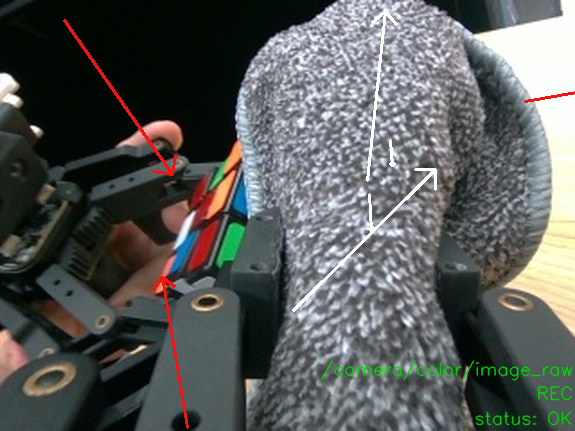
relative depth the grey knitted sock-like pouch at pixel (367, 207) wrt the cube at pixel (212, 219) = -8.2 cm.
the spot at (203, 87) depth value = 100.5 cm.
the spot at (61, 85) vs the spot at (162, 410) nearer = The spot at (162, 410).
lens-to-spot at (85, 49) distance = 90.3 cm.
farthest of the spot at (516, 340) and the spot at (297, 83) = The spot at (297, 83).
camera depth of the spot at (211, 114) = 103.8 cm.
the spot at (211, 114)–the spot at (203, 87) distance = 7.0 cm.
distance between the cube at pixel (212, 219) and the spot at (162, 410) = 11.1 cm.
